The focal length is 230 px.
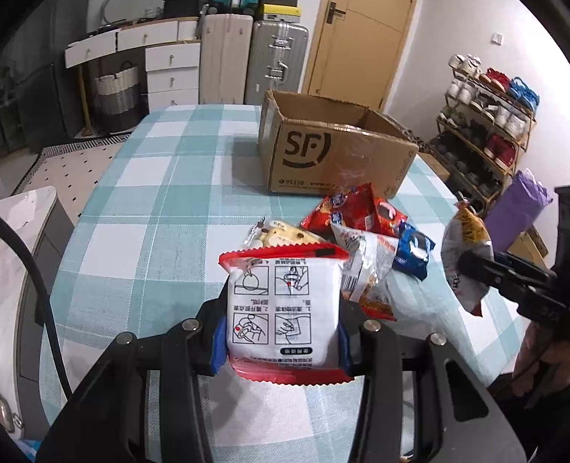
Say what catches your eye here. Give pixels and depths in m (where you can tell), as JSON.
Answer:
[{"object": "blue-and-white checked cloth", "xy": [158, 219], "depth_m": 0.251}, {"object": "shoe rack", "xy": [489, 119]}, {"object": "purple bag", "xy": [519, 209]}, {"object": "blue Oreo packet", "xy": [414, 253], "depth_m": 0.242}, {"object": "yellow packet", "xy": [284, 236], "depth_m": 0.246}, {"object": "door", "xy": [362, 37], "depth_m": 1.483}]

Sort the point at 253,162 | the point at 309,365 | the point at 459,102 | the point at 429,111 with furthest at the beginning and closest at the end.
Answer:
the point at 429,111
the point at 459,102
the point at 253,162
the point at 309,365

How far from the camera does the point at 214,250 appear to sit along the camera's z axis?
9.40 inches

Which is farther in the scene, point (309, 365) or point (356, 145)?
point (356, 145)

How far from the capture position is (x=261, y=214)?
0.943 feet

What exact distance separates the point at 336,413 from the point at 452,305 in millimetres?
209

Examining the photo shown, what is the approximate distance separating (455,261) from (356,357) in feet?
0.451

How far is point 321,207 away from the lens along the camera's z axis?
0.277m

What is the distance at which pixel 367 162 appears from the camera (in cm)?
28.5

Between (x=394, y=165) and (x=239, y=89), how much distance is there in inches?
55.11

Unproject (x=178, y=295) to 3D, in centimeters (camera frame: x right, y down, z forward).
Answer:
(-10.1, 6.2, 19.7)

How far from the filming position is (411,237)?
265mm

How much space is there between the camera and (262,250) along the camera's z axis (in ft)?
0.333

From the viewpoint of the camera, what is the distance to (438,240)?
0.317 metres

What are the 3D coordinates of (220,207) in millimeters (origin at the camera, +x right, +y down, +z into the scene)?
(-82, -31, 283)

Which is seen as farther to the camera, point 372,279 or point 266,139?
point 266,139

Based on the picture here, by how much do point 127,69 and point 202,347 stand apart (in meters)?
1.760

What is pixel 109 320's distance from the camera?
0.521 ft
